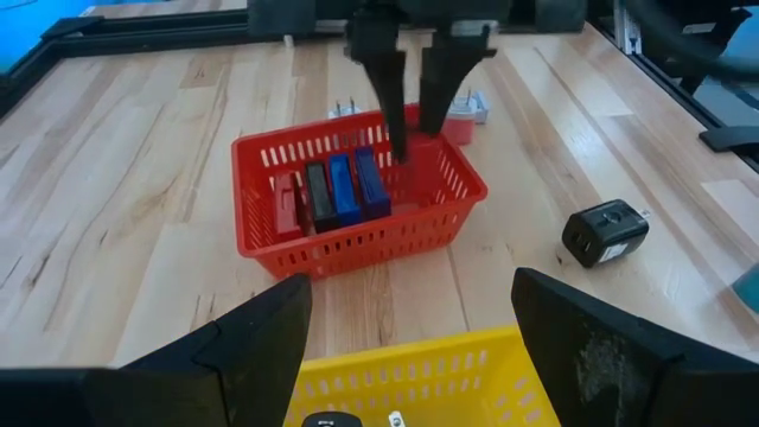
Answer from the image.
Prompt: Taking depth into account, what's the distance between the red tray @ x=435, y=187 and the yellow basket @ x=459, y=380 in cm? Tell me briefly.
Response: Around 14.8 cm, point to point.

Prompt: Looking at the picture, what's the actual width of the red tray in cm? Answer in a sentence.
Response: I'd estimate 15.2 cm.

Prompt: Of the two, the yellow basket and the red tray, which one is farther back? Tell me briefly.
Response: The red tray.

